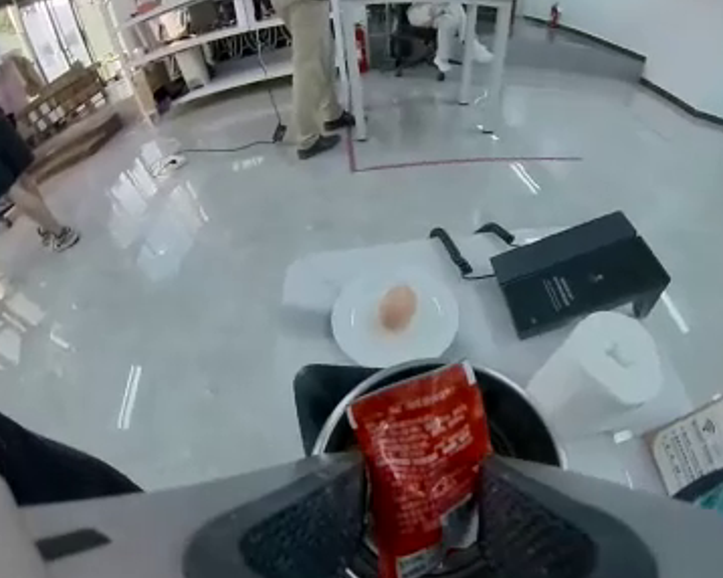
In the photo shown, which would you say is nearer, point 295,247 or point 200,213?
point 295,247

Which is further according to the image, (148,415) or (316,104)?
(316,104)

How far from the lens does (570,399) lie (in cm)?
21.1

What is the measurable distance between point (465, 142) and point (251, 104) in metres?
1.948

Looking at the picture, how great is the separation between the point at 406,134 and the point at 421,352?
5.464 ft

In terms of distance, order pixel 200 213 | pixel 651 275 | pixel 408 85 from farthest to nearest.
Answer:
pixel 408 85 > pixel 200 213 > pixel 651 275

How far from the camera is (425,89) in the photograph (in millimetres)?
2189

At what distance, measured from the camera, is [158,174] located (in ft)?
5.907

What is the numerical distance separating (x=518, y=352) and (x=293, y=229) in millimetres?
1076

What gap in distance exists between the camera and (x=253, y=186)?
1.506 m

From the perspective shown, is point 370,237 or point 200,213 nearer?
point 370,237

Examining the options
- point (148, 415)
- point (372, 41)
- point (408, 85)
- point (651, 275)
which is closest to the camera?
point (651, 275)

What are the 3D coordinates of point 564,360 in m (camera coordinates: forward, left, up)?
(0.218, -0.173, -0.061)

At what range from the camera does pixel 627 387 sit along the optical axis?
0.576 feet

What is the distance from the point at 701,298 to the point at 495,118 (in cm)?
161.6

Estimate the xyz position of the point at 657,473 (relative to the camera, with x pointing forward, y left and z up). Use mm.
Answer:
(200, -316, -205)

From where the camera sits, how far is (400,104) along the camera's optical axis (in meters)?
2.007

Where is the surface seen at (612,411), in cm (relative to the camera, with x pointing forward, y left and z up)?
(18.7, -20.6, -10.2)

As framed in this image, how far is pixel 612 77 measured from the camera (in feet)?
8.671

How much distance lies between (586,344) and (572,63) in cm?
436.9

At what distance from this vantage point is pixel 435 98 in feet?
6.724

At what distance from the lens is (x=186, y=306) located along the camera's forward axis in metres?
1.062

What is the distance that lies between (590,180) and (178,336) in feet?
6.313
